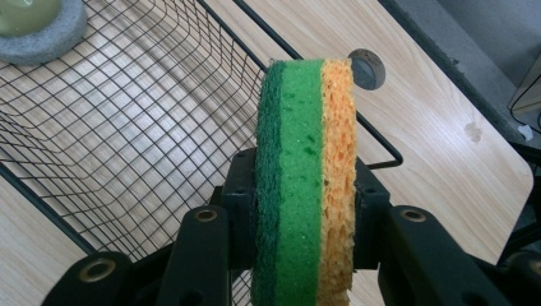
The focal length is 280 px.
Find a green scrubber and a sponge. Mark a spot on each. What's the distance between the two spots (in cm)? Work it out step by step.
Green scrubber: pixel (290, 124), depth ~ 7.3 cm
Sponge: pixel (305, 160), depth ~ 7.2 cm
Difference across the image ~ 1.0 cm
Depth difference = 7.3 - 7.2 = 0.1 cm
Total distance = sqrt(difference across the image**2 + depth difference**2) = sqrt(1.0**2 + 0.1**2) = 1.0 cm
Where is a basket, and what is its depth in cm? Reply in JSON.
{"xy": [128, 117], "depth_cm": 22.6}
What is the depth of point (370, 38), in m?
0.318
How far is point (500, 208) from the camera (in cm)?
31.7
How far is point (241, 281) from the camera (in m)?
0.220
